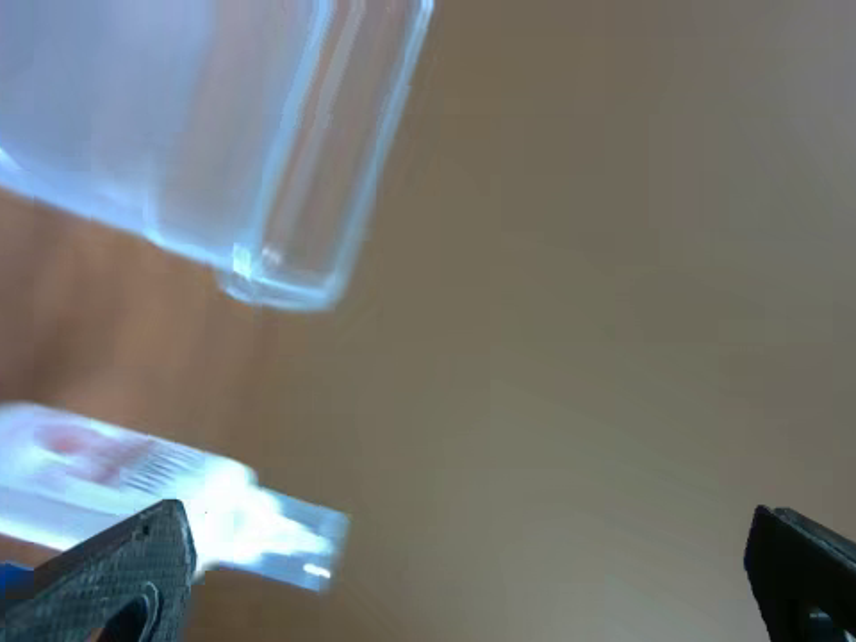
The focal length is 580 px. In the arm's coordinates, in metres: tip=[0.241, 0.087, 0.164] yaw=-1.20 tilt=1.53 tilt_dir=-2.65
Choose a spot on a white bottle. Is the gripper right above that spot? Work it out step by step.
White bottle: pixel (40, 473)
Where the gripper would land: left of the picture
Gap right in the picture ≈ -0.094 m (as if seen from straight overhead; perspective puts the point's pixel right of the landing spot)
Gap up in the picture ≈ -0.092 m
Picture right, in the arm's axes = (cos(yaw), sin(yaw)) = (cos(-1.20), sin(-1.20)) = (0.362, -0.932)
Picture up, in the arm's axes = (-sin(yaw), cos(yaw)) = (0.932, 0.362)
Move = gap right * picture right + gap up * picture up = -0.094 * (0.362, -0.932) + (-0.092) * (0.932, 0.362) = (-0.120, 0.054) m
Target = tip + move = (0.241, 0.087) + (-0.120, 0.054) = (0.121, 0.141) m
Distance to move = sqrt((-0.120)^2 + 0.054^2) = 0.132 m
Lined up (within 0.02 m)? 0.132 >= 0.02, so no
